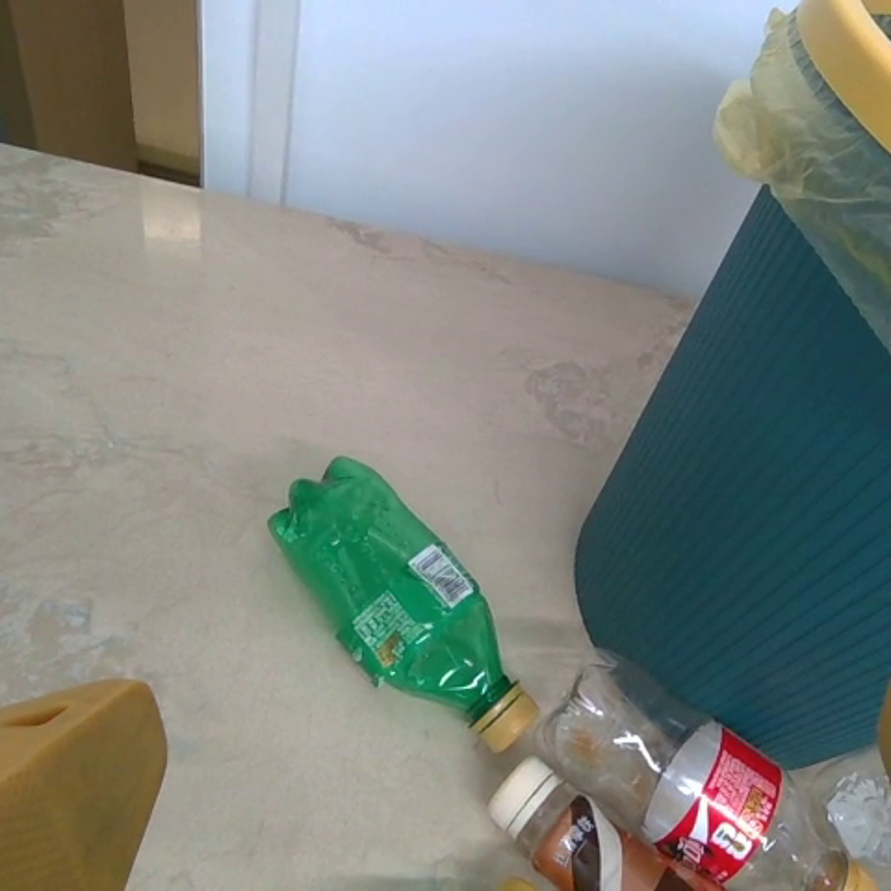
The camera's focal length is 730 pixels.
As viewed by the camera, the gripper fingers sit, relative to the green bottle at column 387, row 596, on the right.
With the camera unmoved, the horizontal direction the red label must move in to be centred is left.
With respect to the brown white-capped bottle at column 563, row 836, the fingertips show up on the left side of the frame.
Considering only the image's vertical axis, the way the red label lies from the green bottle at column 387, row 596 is down.
